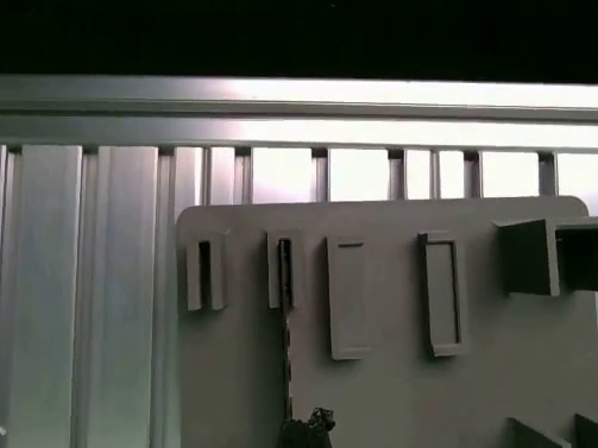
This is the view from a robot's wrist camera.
<question>Work out how far the grey holder tray @ column 386, row 405 is from the camera's viewpoint. I need it in centimetres. Round it. Write numbers in words.</question>
<answer>Twenty-three centimetres.</answer>
<question>How far does pixel column 518, row 436 lie from the point of view of this shot? I need it in centimetres. Round it. Write numbers in words.</question>
<answer>Twenty-three centimetres.</answer>
<question>how far between pixel column 126, row 237 and the grey holder tray @ column 386, row 405
I need it in centimetres. Round it. Write numbers in words.</question>
<answer>Fifteen centimetres.</answer>
<question>Tell me how far into the scene pixel column 379, row 107 sits, measured from the camera. I need it in centimetres. Round it. Write numbers in words.</question>
<answer>Twenty-five centimetres.</answer>
<question>What's the depth of pixel column 524, row 96 in this frame? I need it in centimetres. Round it. Write numbers in words.</question>
<answer>Twenty-six centimetres.</answer>
<question>Guess how far pixel column 126, row 237 is from the lens. I need it in centimetres. Round it. Write numbers in words.</question>
<answer>Twenty-three centimetres.</answer>
